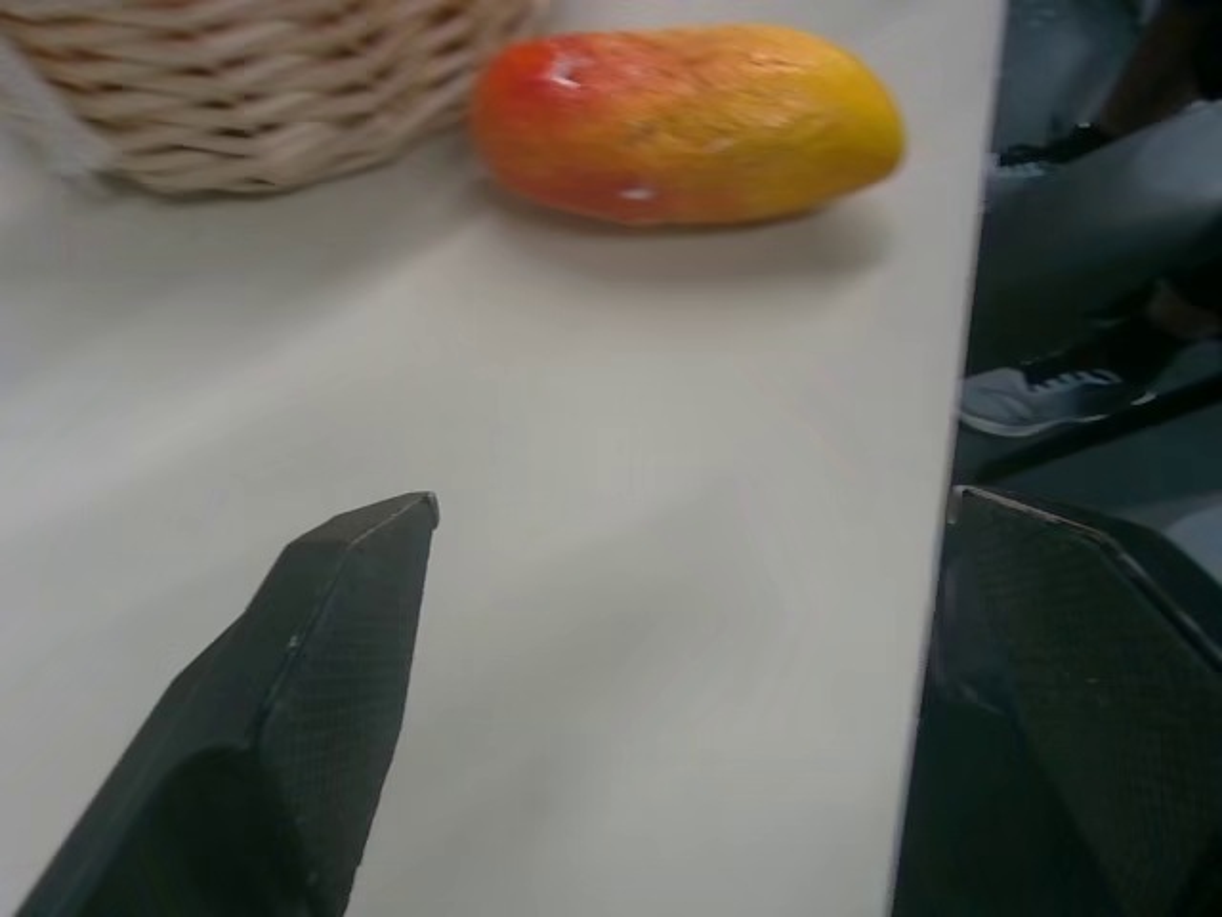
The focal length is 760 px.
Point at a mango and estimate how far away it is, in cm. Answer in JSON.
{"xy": [715, 123], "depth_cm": 18.2}
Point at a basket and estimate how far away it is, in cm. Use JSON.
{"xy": [184, 96], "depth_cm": 18.4}
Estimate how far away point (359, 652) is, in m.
0.073
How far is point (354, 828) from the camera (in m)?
0.071
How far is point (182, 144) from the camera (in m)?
0.198
